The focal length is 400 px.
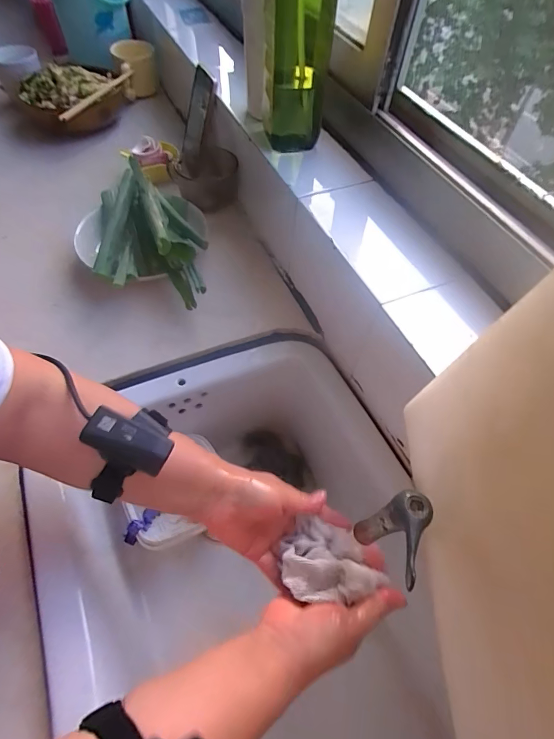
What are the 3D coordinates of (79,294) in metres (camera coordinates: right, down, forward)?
(-0.299, -0.114, 0.599)

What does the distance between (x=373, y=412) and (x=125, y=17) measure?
3.430 feet

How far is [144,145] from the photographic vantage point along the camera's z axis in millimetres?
721

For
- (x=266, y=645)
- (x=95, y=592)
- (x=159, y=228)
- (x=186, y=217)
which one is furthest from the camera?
(x=186, y=217)

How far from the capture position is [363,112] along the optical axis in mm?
529

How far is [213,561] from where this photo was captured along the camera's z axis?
22.58 inches

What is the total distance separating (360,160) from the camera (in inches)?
21.87

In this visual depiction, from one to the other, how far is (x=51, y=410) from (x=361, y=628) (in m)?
0.312

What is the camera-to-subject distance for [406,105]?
0.550 meters

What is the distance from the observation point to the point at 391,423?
18.78 inches

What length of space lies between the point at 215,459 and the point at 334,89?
1.768 ft

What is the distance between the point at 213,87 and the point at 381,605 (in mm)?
760

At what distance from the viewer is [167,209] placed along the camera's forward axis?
2.023 feet

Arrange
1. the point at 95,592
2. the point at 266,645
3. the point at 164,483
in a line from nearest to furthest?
the point at 266,645
the point at 164,483
the point at 95,592

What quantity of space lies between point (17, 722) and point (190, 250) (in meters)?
0.519

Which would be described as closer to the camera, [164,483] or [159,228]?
[164,483]

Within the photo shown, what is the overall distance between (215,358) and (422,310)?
0.918 ft

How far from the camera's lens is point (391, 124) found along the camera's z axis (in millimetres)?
515

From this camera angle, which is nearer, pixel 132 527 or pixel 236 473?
pixel 236 473

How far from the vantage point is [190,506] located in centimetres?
36.7

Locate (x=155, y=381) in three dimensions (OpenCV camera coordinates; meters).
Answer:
(-0.157, 0.015, 0.515)

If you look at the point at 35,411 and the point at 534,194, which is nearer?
the point at 35,411

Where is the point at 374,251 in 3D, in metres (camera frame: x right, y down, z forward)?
(0.164, -0.198, 0.663)
